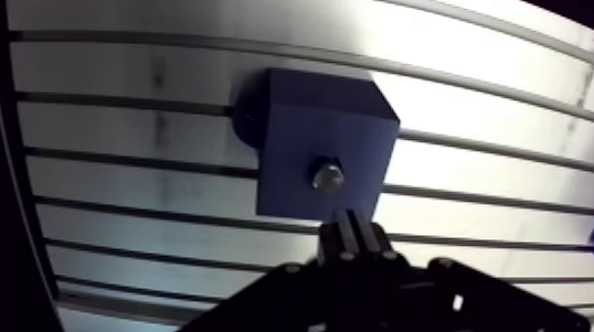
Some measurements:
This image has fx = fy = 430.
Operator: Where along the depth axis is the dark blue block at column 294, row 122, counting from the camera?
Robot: That's 0.232 m.
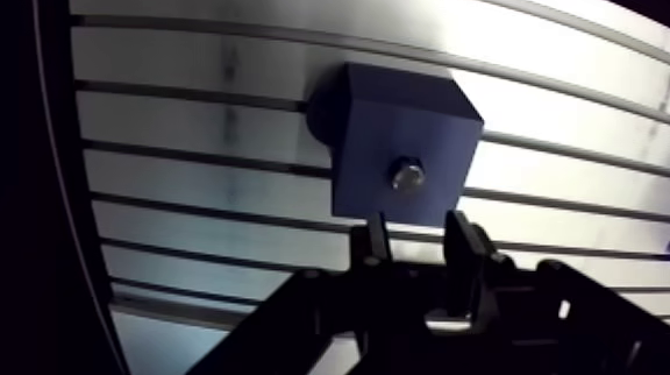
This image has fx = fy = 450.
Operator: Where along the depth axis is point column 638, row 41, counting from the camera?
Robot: That's 0.275 m.
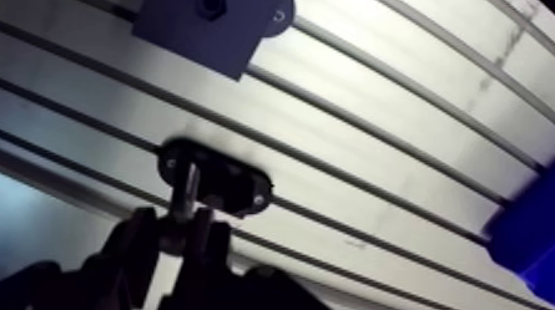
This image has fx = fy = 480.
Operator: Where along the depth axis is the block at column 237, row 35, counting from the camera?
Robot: That's 0.281 m.
